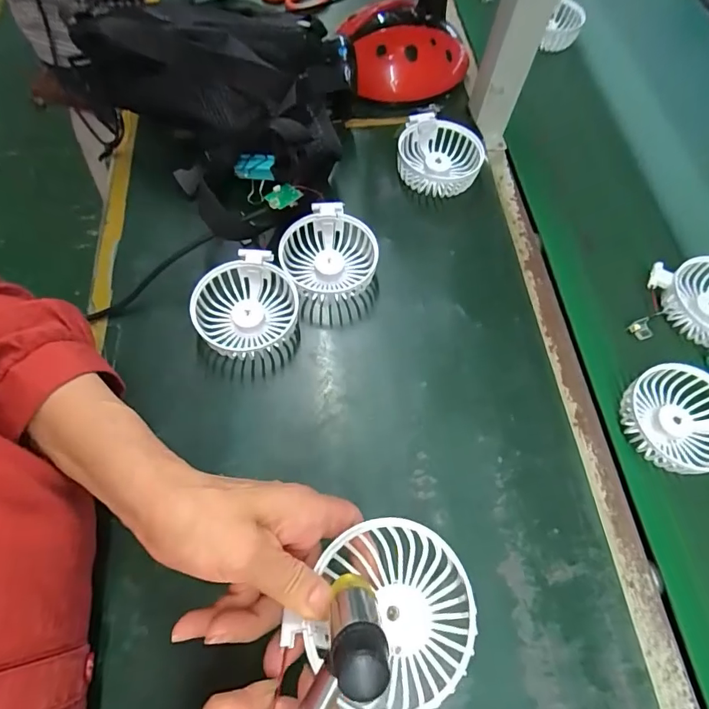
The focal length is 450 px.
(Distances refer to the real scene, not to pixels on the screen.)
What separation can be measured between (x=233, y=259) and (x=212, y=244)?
0.082ft

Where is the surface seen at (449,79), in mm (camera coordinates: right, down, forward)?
(114, -328, 541)

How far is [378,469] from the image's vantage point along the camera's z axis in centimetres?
35.9

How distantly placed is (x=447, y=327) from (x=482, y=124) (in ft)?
0.83

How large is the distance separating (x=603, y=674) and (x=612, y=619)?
3.5cm

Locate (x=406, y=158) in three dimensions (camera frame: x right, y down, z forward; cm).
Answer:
(5.3, -20.1, 46.8)

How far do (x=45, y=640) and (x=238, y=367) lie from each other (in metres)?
0.22

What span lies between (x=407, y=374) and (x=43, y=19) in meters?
0.85

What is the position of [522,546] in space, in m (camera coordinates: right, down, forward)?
(0.125, 0.142, 0.337)

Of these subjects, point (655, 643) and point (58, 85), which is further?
point (58, 85)

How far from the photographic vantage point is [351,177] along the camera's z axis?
508 mm

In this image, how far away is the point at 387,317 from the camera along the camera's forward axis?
1.409 feet

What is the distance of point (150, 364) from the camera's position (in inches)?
15.65

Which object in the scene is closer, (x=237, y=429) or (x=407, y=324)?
(x=237, y=429)

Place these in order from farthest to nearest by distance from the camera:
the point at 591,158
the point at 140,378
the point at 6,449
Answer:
the point at 591,158, the point at 140,378, the point at 6,449

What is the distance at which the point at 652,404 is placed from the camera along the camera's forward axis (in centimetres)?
39.0

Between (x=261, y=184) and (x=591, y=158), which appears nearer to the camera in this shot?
(x=261, y=184)

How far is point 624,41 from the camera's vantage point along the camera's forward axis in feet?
2.27

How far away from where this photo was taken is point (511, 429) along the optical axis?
14.67 inches

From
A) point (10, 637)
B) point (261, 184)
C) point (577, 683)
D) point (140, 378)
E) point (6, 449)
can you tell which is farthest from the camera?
point (261, 184)

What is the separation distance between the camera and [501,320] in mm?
447

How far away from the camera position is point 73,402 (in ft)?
0.89

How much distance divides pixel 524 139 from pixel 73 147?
1181 mm
